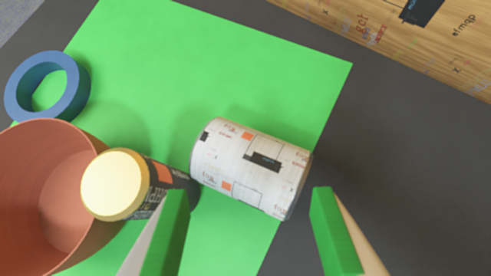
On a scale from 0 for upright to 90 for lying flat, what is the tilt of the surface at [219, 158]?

76 deg

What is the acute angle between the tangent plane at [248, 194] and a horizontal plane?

49 deg

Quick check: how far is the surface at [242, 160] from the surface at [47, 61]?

13 in

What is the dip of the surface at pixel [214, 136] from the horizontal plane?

14 deg

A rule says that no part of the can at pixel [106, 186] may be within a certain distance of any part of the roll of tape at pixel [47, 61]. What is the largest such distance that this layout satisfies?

6 in

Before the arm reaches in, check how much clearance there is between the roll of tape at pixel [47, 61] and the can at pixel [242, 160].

8 in

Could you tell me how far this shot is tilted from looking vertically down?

17 deg

